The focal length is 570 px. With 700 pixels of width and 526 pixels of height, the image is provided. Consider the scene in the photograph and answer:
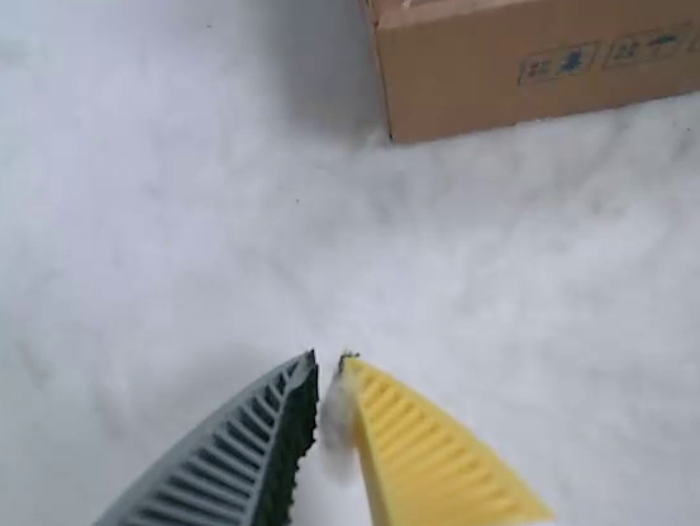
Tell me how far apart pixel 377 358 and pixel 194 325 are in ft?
0.20

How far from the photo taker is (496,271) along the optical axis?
178mm

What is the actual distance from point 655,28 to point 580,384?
100 mm

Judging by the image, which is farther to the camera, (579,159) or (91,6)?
(91,6)

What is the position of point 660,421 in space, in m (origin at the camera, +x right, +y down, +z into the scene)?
(0.086, 0.044, 0.158)

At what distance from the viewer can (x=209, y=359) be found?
0.18 meters

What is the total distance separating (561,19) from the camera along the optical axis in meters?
0.15

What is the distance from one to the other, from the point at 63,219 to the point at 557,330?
0.564 feet

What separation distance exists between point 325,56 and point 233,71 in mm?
36

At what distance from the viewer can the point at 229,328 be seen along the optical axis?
184 millimetres

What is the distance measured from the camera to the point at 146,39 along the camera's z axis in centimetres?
22.8

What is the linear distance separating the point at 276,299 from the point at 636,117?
0.438 ft

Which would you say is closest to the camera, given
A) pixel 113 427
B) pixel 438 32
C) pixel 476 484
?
pixel 476 484

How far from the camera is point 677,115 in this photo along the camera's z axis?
0.19 m

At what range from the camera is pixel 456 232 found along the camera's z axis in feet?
0.60

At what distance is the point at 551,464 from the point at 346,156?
0.12m

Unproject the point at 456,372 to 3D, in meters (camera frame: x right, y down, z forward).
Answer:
(0.032, 0.033, 0.170)

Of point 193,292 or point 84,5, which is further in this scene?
point 84,5

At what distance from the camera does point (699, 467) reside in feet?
0.50

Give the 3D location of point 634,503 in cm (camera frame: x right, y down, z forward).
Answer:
(7.6, 6.4, 15.3)

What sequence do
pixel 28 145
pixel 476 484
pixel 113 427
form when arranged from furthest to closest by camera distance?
pixel 28 145
pixel 113 427
pixel 476 484

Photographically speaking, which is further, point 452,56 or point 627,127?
point 627,127

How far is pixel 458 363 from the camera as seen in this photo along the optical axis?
6.73 inches
